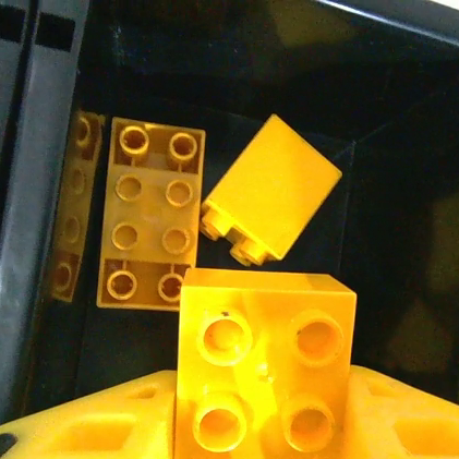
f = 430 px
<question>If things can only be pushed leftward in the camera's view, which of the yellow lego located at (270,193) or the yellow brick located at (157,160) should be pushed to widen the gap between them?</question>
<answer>the yellow brick</answer>
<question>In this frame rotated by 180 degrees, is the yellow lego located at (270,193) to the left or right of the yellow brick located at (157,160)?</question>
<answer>left</answer>
